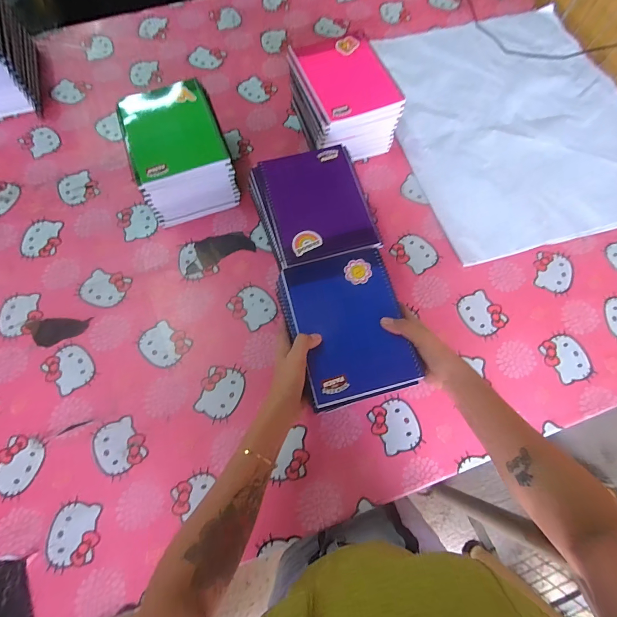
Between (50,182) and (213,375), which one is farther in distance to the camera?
(50,182)

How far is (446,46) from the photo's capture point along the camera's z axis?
805 mm

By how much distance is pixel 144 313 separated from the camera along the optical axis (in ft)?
1.969

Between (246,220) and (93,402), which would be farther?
(246,220)

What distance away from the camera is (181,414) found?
543 millimetres

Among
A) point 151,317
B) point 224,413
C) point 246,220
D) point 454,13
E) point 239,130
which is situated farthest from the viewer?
point 454,13

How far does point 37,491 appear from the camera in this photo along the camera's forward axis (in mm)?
508

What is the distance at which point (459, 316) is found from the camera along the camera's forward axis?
601 millimetres

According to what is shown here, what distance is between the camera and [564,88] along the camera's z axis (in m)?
0.766

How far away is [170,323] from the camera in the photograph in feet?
1.950

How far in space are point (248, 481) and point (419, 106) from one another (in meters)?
0.818

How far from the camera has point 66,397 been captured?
1.819 ft

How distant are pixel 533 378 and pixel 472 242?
0.865 feet

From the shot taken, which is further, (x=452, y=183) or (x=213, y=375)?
(x=452, y=183)

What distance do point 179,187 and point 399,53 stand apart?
625mm

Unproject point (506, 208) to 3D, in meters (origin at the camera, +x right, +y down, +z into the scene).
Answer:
(0.392, -0.197, 0.664)

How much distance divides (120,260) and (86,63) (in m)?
0.563

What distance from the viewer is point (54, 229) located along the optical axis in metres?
0.663

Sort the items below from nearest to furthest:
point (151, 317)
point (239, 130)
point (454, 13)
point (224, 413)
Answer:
point (224, 413) → point (151, 317) → point (239, 130) → point (454, 13)

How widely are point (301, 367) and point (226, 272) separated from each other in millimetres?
279

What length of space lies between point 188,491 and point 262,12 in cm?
111.2

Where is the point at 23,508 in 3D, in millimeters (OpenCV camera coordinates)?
(-424, 297, 501)

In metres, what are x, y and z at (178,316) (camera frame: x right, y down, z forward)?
(-0.232, 0.014, 0.599)
